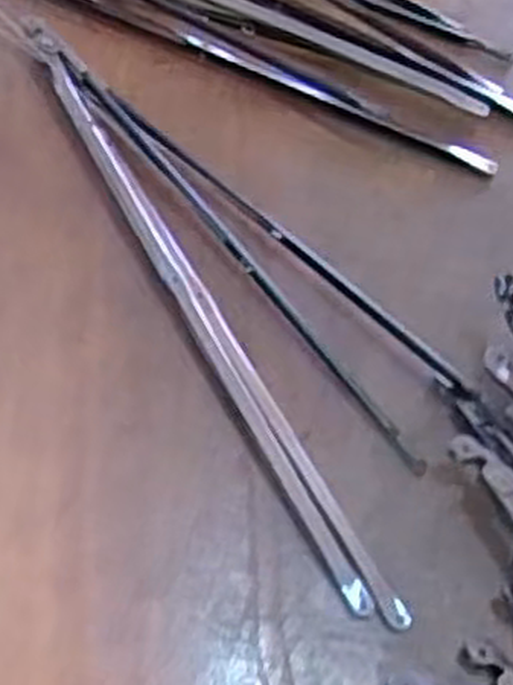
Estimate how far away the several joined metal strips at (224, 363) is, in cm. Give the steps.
Endpoints: (29, 26), (385, 624)
True span ≈ 17.8 cm
Apparent span = √((385 − 29)² + (624 − 26)²) = 696 px
Focal length ≈ 1010 px
Depth = focal length × true span / apparent span = 1010 × 17.8 / 696 = 25.8 cm
